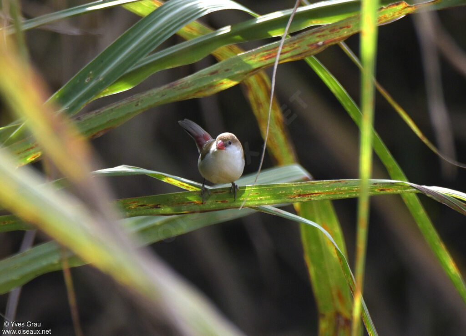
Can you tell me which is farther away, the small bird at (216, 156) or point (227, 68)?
small bird at (216, 156)
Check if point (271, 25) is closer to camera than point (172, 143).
yes
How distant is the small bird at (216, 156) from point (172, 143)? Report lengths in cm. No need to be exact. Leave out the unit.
22
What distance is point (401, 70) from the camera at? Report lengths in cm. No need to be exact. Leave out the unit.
73
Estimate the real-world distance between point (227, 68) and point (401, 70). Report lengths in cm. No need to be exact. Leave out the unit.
40
